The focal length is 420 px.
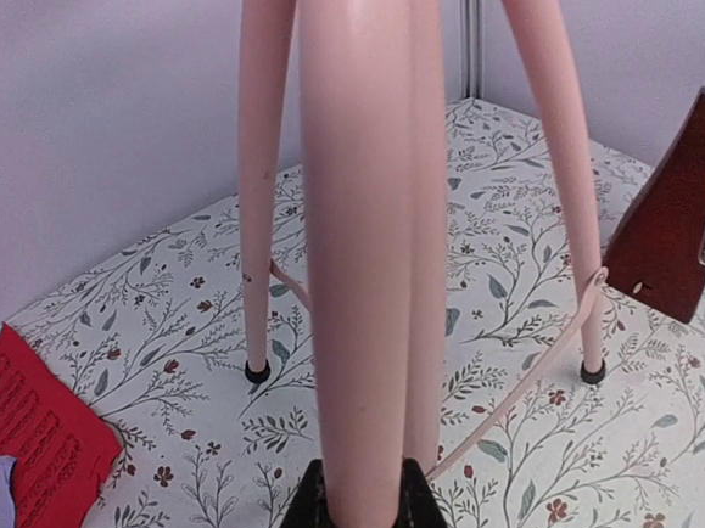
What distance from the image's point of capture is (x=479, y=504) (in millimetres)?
227

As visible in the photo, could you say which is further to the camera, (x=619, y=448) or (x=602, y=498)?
(x=619, y=448)

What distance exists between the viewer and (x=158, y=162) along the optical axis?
47.6 centimetres

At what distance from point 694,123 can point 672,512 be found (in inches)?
11.19

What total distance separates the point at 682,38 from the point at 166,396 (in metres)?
0.764

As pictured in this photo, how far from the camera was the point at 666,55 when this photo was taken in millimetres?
431

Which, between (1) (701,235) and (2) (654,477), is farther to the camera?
(1) (701,235)

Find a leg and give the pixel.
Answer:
(367, 224)

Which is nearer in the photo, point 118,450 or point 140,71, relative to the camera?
point 118,450

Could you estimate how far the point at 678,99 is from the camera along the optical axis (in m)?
0.449

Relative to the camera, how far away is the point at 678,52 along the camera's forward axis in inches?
16.30

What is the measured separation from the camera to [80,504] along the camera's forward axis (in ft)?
0.777

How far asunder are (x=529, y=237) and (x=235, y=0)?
17.63 inches

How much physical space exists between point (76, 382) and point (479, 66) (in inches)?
32.32

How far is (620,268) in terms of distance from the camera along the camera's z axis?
33.2cm

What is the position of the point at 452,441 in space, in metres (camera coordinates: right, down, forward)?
(0.069, 0.123, 0.264)

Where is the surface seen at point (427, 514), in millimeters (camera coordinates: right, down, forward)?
(14, 47, 67)

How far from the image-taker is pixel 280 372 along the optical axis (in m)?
0.325
